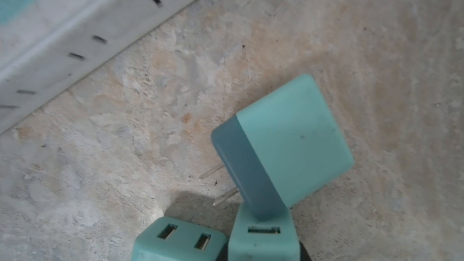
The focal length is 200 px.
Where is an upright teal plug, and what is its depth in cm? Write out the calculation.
Location: (263, 257)
Endpoints: (228, 253), (300, 254)
Size in the image = sqrt((300 - 228)**2 + (254 - 253)**2) = 72 px
True size ~ 2.5 cm
Depth = focal length * true size / size in the image = 200 * 2.5 / 72 = 6.9 cm
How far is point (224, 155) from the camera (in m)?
0.08
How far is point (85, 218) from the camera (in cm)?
11.7
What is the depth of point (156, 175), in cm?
11.2
